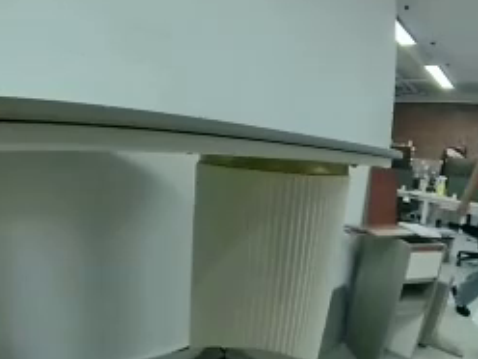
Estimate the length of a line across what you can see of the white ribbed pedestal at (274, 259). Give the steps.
Actual span ~ 22.8 cm
Opposite edges: (194, 252), (330, 264)
Span in the image = sqrt((330 - 194)**2 + (264 - 252)**2) = 137 px
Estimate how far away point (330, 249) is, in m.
0.46
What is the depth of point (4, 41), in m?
0.46
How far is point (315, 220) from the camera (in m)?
0.42
